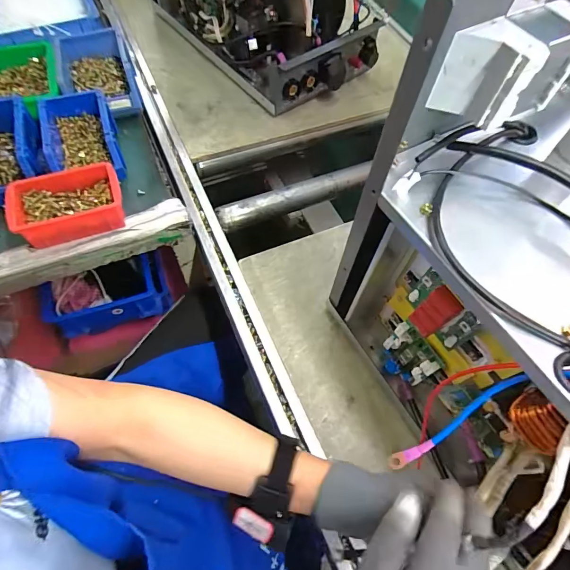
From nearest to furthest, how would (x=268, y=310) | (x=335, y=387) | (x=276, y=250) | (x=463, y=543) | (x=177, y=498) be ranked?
(x=463, y=543) → (x=177, y=498) → (x=335, y=387) → (x=268, y=310) → (x=276, y=250)

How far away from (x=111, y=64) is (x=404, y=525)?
839 mm

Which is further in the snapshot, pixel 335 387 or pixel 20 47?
pixel 20 47

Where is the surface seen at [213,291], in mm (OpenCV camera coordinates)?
(-138, 13, 705)

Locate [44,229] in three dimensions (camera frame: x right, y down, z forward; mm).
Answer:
(-334, -76, 504)

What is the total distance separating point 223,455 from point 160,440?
0.056 metres

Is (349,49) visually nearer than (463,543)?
No

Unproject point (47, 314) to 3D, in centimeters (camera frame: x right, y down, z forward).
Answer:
(-44.2, 5.4, 67.3)

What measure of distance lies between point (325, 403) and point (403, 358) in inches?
4.57

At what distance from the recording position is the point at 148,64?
801 millimetres

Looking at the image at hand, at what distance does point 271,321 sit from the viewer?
52.8 centimetres

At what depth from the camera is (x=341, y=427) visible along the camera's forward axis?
462 millimetres

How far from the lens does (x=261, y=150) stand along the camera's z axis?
0.734m

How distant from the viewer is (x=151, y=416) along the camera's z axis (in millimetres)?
316

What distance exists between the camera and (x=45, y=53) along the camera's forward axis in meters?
0.663

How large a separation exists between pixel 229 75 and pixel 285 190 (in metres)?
0.330

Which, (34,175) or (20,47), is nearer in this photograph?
(34,175)

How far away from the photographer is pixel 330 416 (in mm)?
468

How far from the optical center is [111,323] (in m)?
0.749

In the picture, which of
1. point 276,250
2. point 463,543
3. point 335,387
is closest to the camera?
point 463,543

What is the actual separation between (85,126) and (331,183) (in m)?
0.442

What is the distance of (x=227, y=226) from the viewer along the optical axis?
64.8 cm

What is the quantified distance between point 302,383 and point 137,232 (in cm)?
33.3
